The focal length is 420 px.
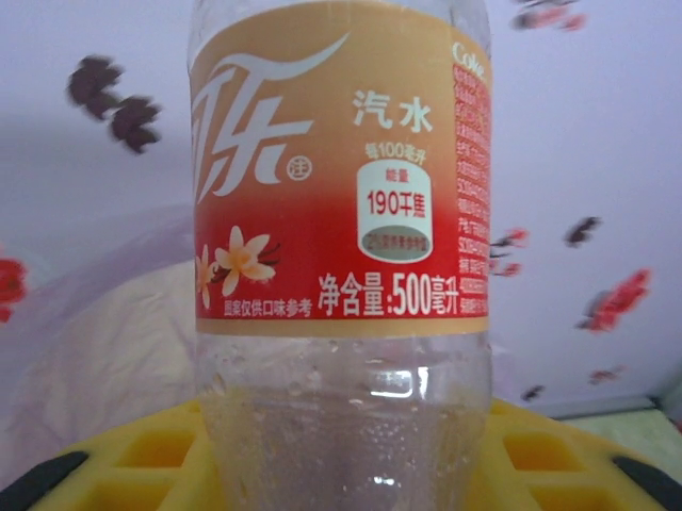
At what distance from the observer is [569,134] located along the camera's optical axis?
38.8 cm

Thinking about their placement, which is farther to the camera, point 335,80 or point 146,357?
point 146,357

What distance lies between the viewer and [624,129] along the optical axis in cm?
39.8

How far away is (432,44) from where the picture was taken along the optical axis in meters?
0.072

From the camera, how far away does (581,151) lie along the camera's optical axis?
15.87 inches

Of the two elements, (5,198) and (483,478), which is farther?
(5,198)

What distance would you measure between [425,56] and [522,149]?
0.356 metres

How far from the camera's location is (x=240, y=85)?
0.234ft

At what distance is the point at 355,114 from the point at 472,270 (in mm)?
35

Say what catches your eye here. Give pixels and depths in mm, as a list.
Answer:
- bottle [341, 267]: 66 mm

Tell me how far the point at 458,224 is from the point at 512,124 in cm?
33.8

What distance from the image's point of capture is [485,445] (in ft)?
0.232

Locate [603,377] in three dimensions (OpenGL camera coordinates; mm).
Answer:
(441, -205, -696)

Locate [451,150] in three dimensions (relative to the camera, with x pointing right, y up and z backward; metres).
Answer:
(0.019, 0.018, -0.073)

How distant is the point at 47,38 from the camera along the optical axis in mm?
252

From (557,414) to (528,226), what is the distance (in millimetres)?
407

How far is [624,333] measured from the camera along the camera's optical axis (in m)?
0.628

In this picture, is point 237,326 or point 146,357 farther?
point 146,357
